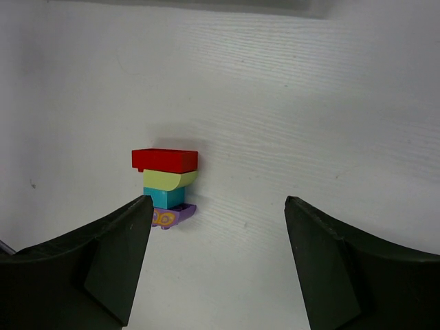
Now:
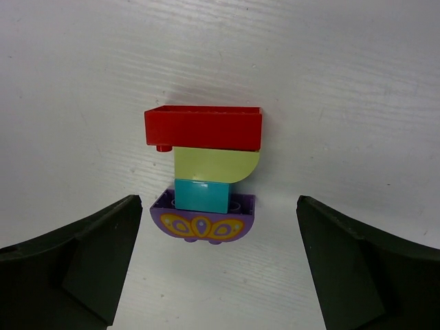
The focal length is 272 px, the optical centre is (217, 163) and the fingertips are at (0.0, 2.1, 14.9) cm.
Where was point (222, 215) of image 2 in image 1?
[165, 210]
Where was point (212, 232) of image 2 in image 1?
[160, 220]
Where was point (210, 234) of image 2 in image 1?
[159, 221]
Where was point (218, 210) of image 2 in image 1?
[163, 206]
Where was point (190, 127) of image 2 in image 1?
[150, 159]
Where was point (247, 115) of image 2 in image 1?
[176, 154]
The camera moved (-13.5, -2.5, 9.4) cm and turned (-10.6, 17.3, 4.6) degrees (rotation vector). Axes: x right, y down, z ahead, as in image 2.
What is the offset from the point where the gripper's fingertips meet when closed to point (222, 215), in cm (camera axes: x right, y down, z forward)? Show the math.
Same point in image 1: (165, 210)
Lens distortion: small
Corrected for the turn = (165, 210) rotated by (10.6, -17.3, -4.6) degrees = (76, 169)
Shift in x = 76 - 222 = -146 px
Pixels from centre = 76 - 217 = -141 px
Depth = (focal length * move right - pixels from centre * move ahead) / shift = (272 * (-13.5) - (-141) * 9.4) / (-146) = (-3672 - (-1325.4)) / (-146) = -2346.6 / (-146) = 16.1 cm
Right of the camera = (x - centre x) * depth / focal length = (222 - 217) * 16.1 / 272 = 0.3 cm
Down from the camera = (y - centre y) * depth / focal length = (215 - 163) * 16.1 / 272 = 3.1 cm
From the fingertips = (right, down, depth) - fingertips = (0.3, 3.1, 16.1) - (0.0, 2.1, 14.9) = (0.3, 1.0, 1.2) cm
Between the fingers? maybe
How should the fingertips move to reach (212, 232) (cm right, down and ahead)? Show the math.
Same point in image 1: (160, 220)
Lens distortion: small
Corrected for the turn = (160, 220) rotated by (10.6, -17.3, -4.6) degrees = (71, 180)
Shift in x = 71 - 212 = -141 px
Pixels from centre = 71 - 217 = -146 px
Depth = (focal length * move right - pixels from centre * move ahead) / shift = (272 * (-13.5) - (-146) * 9.4) / (-141) = (-3672 - (-1372.4)) / (-141) = -2299.6 / (-141) = 16.3 cm
Right of the camera = (x - centre x) * depth / focal length = (212 - 217) * 16.3 / 272 = -0.3 cm
Down from the camera = (y - centre y) * depth / focal length = (232 - 163) * 16.3 / 272 = 4.1 cm
From the fingertips = (right, down, depth) - fingertips = (-0.3, 4.1, 16.3) - (0.0, 2.1, 14.9) = (-0.3, 2.0, 1.4) cm
Between the fingers? no
